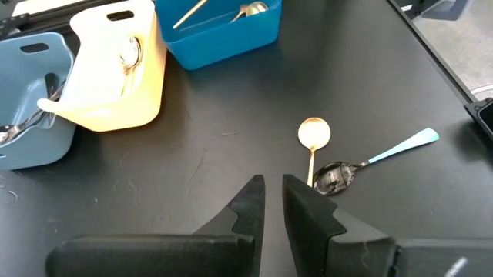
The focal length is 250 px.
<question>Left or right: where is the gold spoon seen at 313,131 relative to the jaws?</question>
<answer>right</answer>
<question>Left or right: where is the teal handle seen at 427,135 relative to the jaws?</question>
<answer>right</answer>
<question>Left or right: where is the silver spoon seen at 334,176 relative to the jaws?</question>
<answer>right</answer>
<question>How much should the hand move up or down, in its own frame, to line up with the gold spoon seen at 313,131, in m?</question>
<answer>0.042 meters down</answer>
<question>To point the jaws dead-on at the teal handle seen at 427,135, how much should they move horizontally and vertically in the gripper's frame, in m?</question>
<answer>0.206 meters right and 0.041 meters down</answer>
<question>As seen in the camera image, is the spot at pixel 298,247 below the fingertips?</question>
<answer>yes</answer>
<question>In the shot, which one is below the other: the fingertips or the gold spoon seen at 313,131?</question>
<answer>the fingertips</answer>
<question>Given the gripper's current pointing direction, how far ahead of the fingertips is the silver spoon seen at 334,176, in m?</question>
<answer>0.169 meters</answer>
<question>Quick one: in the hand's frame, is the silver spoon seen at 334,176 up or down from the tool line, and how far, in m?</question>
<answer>0.086 meters down</answer>
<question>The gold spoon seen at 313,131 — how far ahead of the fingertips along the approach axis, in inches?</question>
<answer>8.3 inches</answer>
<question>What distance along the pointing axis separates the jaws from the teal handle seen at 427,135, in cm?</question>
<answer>18.9 centimeters</answer>
